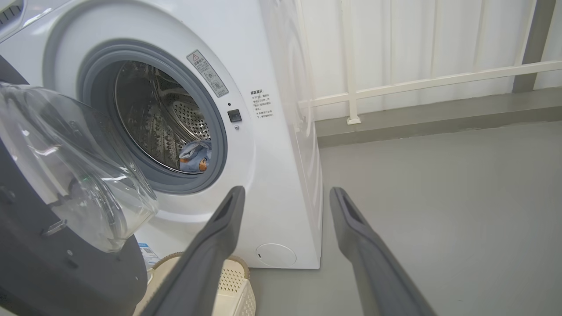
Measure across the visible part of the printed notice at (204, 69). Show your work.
True span ≈ 8.3 cm
Edge pixels: (191, 53), (224, 94)
Span in the image = √((224 - 191)² + (94 - 53)²) = 53 px
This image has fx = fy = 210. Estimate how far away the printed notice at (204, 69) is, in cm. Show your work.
Depth = focal length · true span / span in the image = 210 · 8.3 / 53 = 32.9 cm
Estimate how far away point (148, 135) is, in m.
0.665
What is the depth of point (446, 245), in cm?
53.1
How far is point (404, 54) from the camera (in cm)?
98.4
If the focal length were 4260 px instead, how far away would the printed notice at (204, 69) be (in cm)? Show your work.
Depth = focal length · true span / span in the image = 4260 · 8.3 / 53 = 667.1 cm
